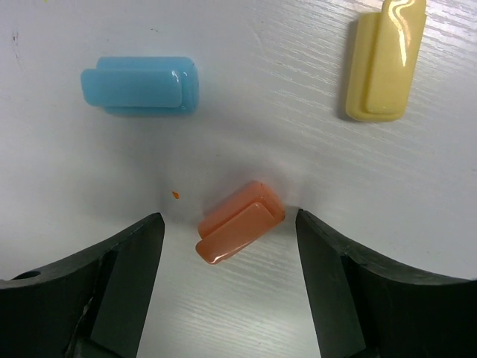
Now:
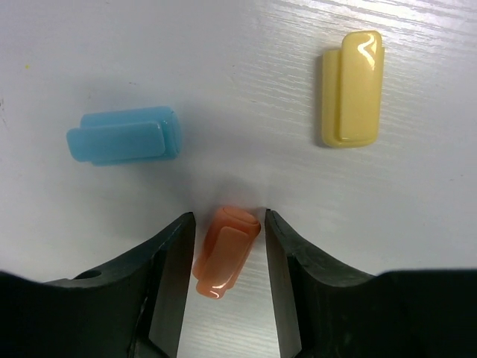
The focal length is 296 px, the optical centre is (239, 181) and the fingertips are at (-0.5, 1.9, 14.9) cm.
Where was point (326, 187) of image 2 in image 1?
[343, 164]
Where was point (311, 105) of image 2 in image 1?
[339, 74]
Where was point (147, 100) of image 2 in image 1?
[167, 50]
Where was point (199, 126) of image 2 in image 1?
[219, 84]
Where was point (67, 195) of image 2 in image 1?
[75, 142]
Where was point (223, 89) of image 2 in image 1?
[248, 47]
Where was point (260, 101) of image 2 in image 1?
[286, 63]
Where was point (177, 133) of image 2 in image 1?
[196, 88]
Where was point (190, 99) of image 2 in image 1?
[213, 54]
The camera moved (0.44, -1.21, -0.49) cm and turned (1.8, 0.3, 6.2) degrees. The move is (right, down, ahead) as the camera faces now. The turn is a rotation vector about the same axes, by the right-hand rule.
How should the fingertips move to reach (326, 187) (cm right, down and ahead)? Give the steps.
Same point in image 1: (343, 164)
Lens distortion: small
With the camera's turn undone = (343, 164) rotated by (-1.8, -0.3, -6.2) degrees = (339, 162)
Parallax in y = 162 - 187 = -25 px
Pixels from centre = 162 - 181 = -19 px
Depth = (focal length * move down - pixels from centre * move ahead) / parallax = (296 * (-1.21) - (-19) * (-0.49)) / (-25) = (-358.16 - 9.31) / (-25) = -367.47 / (-25) = 14.7 cm
Right of the camera = (x - centre x) * depth / focal length = (326 - 239) * 14.7 / 296 = 4.3 cm
Down from the camera = (y - centre y) * depth / focal length = (187 - 181) * 14.7 / 296 = 0.3 cm
Offset = (right, down, depth) - fingertips = (4.3, 0.3, 14.7) - (-0.5, 1.9, 14.9) = (4.8, -1.6, -0.2) cm
Between the fingers? maybe
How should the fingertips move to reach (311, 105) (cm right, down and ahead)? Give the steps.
Same point in image 1: (339, 74)
Lens distortion: small
With the camera's turn undone = (339, 74) rotated by (-1.8, -0.3, -6.2) degrees = (325, 75)
Parallax in y = 75 - 105 = -30 px
Pixels from centre = 75 - 181 = -106 px
Depth = (focal length * move down - pixels from centre * move ahead) / parallax = (296 * (-1.21) - (-106) * (-0.49)) / (-30) = (-358.16 - 51.94) / (-30) = -410.1 / (-30) = 13.7 cm
Right of the camera = (x - centre x) * depth / focal length = (311 - 239) * 13.7 / 296 = 3.3 cm
Down from the camera = (y - centre y) * depth / focal length = (105 - 181) * 13.7 / 296 = -3.5 cm
Offset = (right, down, depth) - fingertips = (3.3, -3.5, 13.7) - (-0.5, 1.9, 14.9) = (3.8, -5.4, -1.2) cm
Between the fingers? no
